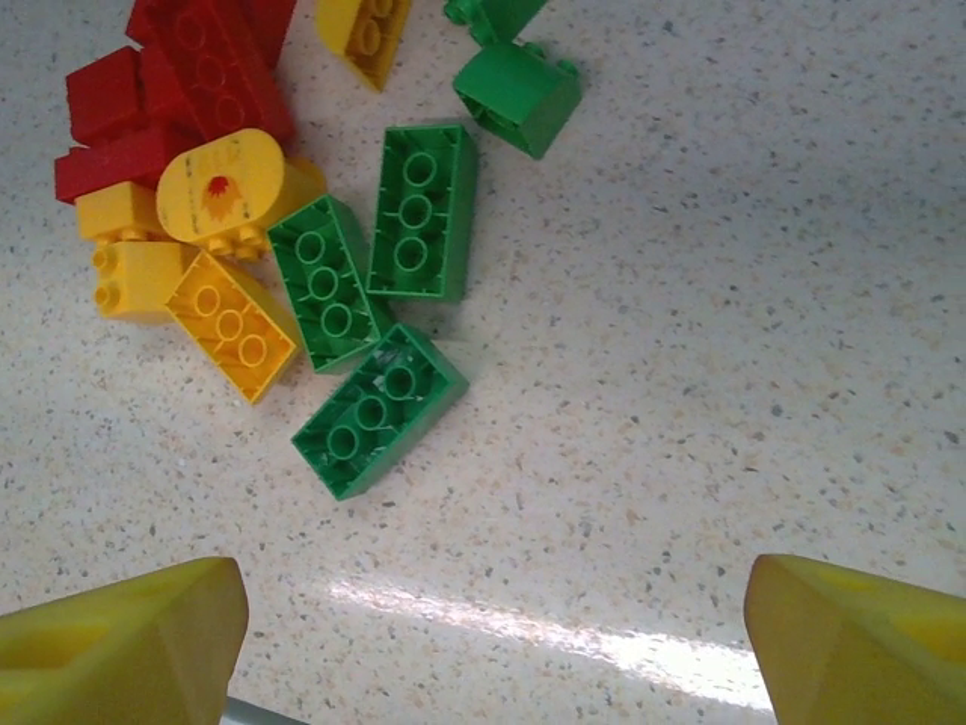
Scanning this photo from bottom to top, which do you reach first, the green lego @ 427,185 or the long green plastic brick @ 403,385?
the long green plastic brick
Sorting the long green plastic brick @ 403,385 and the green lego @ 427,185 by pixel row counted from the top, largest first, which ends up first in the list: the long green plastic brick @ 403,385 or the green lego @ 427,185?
the long green plastic brick
